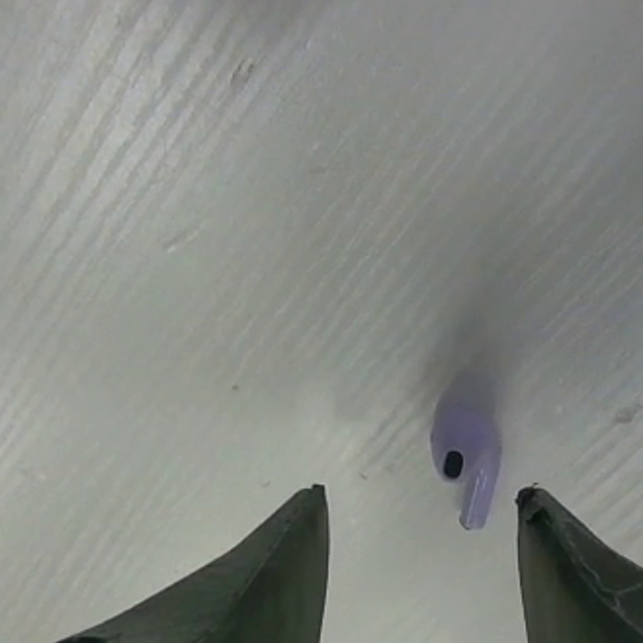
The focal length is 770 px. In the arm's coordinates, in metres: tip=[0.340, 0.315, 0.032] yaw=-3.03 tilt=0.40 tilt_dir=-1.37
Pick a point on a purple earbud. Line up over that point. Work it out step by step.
Purple earbud: pixel (464, 432)
Spot straight below the gripper: (426, 450)
Offset right in the picture ≈ 0.008 m
Offset up in the picture ≈ 0.004 m
Picture right, in the arm's axes = (cos(yaw), sin(yaw)) = (cos(-3.03), sin(-3.03)) = (-0.994, -0.111)
Picture up, in the arm's axes = (-sin(yaw), cos(yaw)) = (0.111, -0.994)
Move = offset right × picture right + offset up × picture up = 0.008 × (-0.994, -0.111) + 0.004 × (0.111, -0.994) = (-0.008, -0.005) m
New position = tip + move = (0.340, 0.315) + (-0.008, -0.005) = (0.332, 0.310) m
Length of the move = √((-0.008)² + (-0.005)²) = 0.009 m
Lined up before moving (within 0.02 m)? 0.009 < 0.02, so yes
